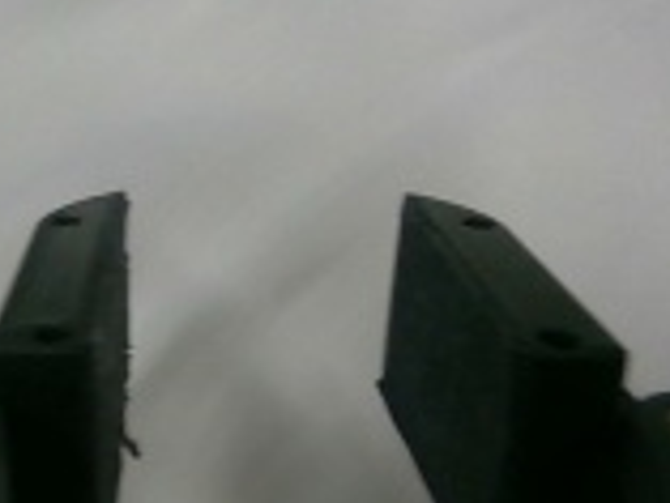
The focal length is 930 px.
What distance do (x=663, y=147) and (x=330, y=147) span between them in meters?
0.066

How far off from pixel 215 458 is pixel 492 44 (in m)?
0.113

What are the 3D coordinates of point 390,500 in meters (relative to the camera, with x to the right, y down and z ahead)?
(0.009, 0.045, 0.171)

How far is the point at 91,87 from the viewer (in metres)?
0.215

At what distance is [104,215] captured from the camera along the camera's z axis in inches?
4.23

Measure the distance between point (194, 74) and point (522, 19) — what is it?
7.6cm

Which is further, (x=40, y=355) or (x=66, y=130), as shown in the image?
(x=66, y=130)

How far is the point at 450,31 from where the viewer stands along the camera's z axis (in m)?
0.223

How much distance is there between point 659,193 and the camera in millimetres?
191

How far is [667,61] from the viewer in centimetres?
21.1

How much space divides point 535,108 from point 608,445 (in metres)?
0.138

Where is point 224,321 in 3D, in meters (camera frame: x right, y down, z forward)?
(-0.023, 0.014, 0.186)

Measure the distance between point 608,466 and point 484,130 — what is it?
0.444ft

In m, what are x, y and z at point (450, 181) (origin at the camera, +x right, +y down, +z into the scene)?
(0.023, -0.015, 0.202)

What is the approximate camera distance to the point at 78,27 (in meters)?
0.226

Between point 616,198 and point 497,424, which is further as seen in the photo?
point 616,198

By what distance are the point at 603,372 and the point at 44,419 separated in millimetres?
44

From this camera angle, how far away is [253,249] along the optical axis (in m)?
0.195

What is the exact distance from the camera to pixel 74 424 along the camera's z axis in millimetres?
74

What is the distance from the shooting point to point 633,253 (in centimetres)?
18.4
